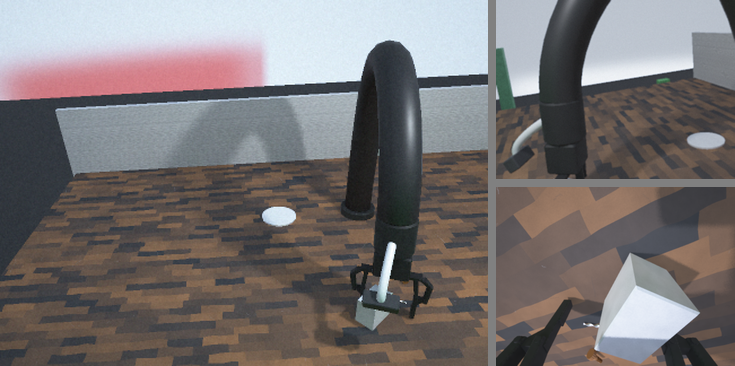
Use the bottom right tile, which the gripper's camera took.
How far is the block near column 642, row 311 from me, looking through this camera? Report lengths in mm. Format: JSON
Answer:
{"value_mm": 58}
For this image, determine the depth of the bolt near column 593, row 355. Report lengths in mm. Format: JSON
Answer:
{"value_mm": 160}
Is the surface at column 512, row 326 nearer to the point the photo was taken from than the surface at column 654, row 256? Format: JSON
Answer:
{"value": false}
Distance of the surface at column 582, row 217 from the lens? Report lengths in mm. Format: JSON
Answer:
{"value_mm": 87}
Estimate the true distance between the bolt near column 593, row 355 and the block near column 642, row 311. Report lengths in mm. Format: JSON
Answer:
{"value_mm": 146}
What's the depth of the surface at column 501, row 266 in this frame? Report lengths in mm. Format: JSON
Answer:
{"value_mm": 112}
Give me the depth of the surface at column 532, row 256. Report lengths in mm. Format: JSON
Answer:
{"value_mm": 105}
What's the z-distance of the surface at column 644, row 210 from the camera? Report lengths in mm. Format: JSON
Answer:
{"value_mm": 82}
